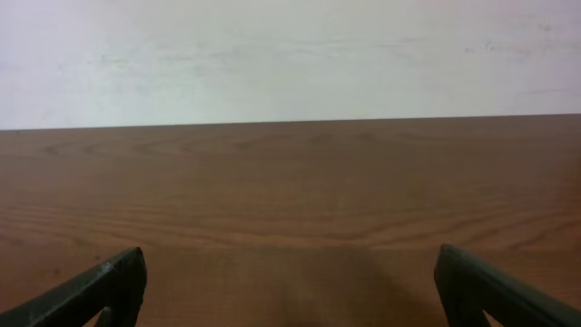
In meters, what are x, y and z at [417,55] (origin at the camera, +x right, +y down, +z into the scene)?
(0.235, -0.193, 0.533)

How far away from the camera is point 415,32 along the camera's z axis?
0.514m

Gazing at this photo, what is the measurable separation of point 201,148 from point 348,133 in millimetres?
272

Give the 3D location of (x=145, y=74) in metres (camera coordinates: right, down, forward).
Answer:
(-0.287, -0.178, 0.591)

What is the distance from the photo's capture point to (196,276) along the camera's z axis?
295 mm

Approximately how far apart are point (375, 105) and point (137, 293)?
1.839 feet

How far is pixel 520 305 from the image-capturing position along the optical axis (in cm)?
6.2

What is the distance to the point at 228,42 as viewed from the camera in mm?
546

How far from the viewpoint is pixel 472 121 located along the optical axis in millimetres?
561

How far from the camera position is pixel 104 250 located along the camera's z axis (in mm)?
330

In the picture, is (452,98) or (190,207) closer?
(190,207)

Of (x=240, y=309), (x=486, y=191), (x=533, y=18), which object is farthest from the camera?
(x=533, y=18)

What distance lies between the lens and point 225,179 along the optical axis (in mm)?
440

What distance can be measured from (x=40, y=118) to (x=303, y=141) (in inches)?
23.98

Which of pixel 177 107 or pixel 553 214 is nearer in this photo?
pixel 553 214

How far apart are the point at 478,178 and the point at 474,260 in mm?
390

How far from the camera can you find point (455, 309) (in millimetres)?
85

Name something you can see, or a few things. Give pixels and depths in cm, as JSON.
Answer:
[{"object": "white wall", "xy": [290, 54], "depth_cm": 54.9}]
